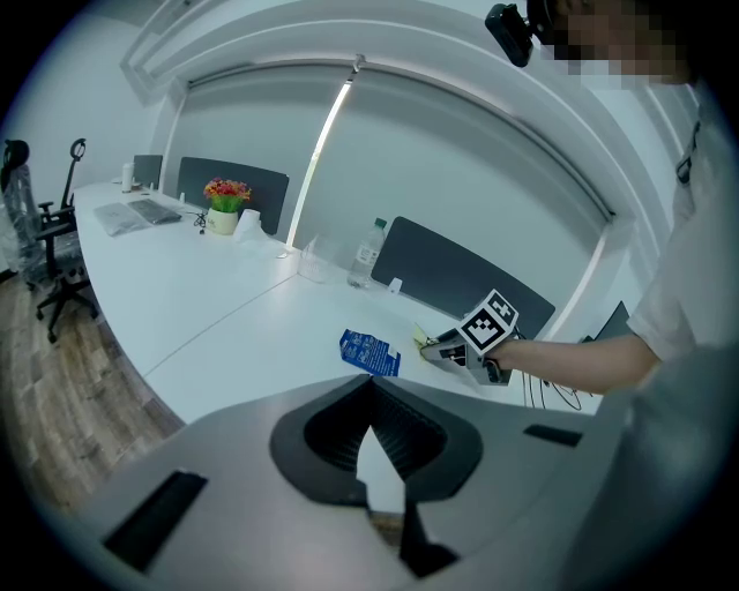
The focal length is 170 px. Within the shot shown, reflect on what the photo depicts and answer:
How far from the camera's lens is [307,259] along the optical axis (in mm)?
452

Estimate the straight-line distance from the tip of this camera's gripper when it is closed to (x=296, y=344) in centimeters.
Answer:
20.6

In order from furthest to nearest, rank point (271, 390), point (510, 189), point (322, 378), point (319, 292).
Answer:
point (510, 189) > point (319, 292) > point (322, 378) > point (271, 390)

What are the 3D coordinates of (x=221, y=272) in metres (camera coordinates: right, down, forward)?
(-0.341, -0.043, 0.331)

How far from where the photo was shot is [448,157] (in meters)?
0.654

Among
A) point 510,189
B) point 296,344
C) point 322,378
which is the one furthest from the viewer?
point 510,189

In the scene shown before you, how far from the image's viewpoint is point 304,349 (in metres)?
0.268

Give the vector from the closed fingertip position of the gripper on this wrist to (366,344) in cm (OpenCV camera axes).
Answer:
(-1.3, 4.7, 21.2)

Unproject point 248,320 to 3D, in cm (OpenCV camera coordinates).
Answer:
(-20.7, 5.0, 26.4)

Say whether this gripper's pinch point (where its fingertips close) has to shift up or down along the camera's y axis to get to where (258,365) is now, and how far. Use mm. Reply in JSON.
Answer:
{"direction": "down", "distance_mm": 49}

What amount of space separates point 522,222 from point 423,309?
723mm

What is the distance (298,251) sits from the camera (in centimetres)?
62.7

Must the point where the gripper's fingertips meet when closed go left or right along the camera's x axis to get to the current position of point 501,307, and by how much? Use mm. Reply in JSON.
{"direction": "right", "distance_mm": 208}

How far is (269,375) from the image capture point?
0.203 metres

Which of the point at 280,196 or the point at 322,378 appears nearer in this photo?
the point at 322,378

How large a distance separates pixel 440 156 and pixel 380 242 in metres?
0.596

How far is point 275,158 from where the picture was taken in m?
0.772

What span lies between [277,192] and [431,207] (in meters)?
0.661

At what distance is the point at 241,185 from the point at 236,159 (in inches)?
26.74

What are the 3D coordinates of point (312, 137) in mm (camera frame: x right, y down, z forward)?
(-295, -800, 711)

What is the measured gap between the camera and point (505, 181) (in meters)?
0.636

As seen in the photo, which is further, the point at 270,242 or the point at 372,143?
the point at 372,143

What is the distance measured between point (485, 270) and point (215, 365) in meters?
0.732

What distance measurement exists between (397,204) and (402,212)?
0.146 ft

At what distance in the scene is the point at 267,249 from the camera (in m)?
0.527

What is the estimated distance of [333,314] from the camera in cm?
38.0

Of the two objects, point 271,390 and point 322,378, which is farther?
point 322,378
